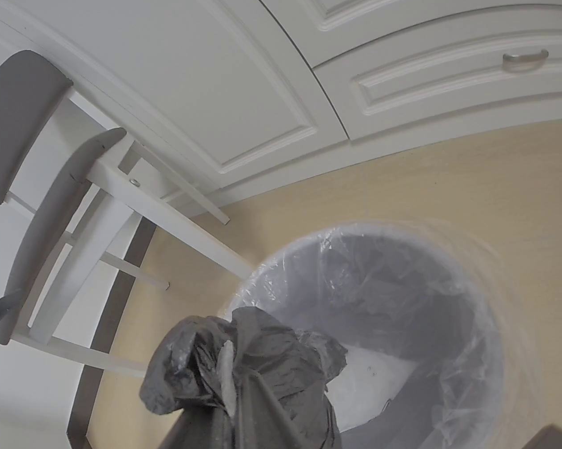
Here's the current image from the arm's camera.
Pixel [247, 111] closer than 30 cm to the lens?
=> No.
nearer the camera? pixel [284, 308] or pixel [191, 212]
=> The closer one is pixel [284, 308].
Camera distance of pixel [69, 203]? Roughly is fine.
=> It's roughly 18 cm from the lens.
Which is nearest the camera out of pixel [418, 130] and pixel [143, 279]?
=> Should be pixel [418, 130].
